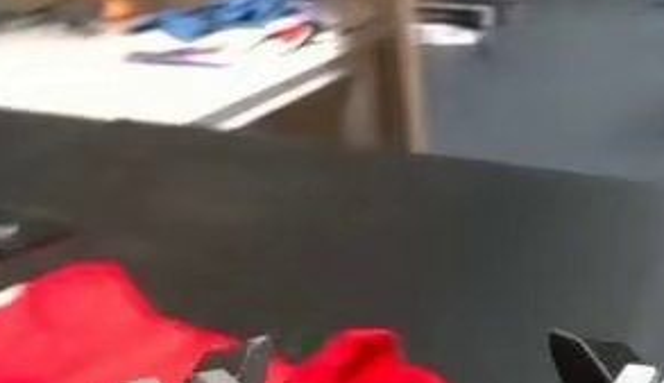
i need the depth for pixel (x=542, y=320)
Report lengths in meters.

That's 0.402m.

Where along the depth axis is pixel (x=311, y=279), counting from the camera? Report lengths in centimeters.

I'd estimate 46.9cm.

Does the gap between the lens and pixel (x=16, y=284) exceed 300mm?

Yes.

